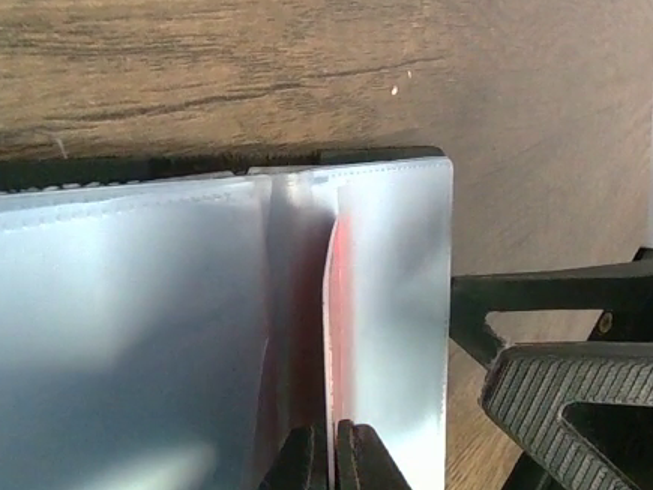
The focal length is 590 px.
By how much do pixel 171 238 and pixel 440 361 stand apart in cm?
9.8

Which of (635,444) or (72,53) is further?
(635,444)

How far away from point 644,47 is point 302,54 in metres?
0.40

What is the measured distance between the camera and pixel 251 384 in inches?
3.82

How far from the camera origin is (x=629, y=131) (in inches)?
15.89

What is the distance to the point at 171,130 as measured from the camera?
0.09 metres

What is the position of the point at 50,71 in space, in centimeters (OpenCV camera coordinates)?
(-3.6, -2.3, 7.7)

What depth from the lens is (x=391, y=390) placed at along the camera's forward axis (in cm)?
13.8

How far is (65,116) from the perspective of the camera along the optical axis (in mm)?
79

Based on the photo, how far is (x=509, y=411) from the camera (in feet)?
0.39

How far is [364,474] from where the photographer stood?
7.3 cm

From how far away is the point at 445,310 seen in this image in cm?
15.7

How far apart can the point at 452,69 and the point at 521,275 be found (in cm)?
6.4

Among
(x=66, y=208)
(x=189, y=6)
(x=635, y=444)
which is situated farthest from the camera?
(x=635, y=444)

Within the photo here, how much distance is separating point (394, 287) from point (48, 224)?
3.35 inches

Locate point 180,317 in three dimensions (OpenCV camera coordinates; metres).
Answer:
(-0.020, 0.010, 0.082)

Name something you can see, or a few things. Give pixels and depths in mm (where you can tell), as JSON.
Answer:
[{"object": "red credit card", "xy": [335, 301], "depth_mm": 118}, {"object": "clear sleeve", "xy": [391, 301]}]

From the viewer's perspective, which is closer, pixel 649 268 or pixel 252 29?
pixel 252 29
